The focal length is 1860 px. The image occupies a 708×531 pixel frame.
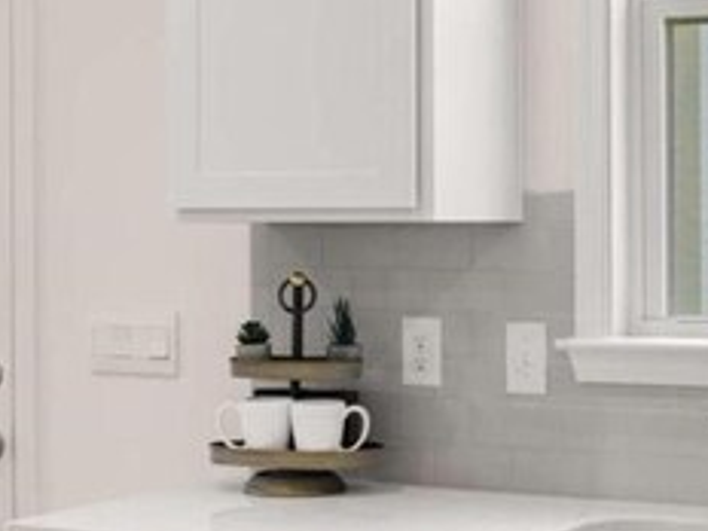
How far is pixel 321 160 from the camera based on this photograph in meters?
2.99

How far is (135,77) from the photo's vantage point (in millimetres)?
3567

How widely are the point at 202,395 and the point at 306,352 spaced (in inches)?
11.2

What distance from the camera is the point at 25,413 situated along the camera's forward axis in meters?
3.73

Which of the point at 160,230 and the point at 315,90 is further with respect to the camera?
the point at 160,230

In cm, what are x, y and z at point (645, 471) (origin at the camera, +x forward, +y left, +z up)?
(302, -48, -34)

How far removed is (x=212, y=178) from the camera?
3099mm

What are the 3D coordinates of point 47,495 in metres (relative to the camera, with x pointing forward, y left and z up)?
(3.71, 0.59, -0.45)

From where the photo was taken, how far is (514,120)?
3117mm

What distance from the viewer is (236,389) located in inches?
137

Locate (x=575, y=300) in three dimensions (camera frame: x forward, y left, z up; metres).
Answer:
(3.08, -0.37, -0.06)

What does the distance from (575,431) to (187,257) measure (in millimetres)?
852

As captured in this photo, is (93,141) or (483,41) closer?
(483,41)

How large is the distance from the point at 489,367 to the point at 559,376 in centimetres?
13

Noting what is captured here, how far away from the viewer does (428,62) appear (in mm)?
2913

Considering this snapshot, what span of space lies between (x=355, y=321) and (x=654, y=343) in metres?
0.58

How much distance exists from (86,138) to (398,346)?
0.79 metres

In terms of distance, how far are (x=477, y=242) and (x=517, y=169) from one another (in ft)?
0.49

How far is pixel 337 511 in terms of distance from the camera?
9.71 ft

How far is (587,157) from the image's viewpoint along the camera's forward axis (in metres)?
3.05
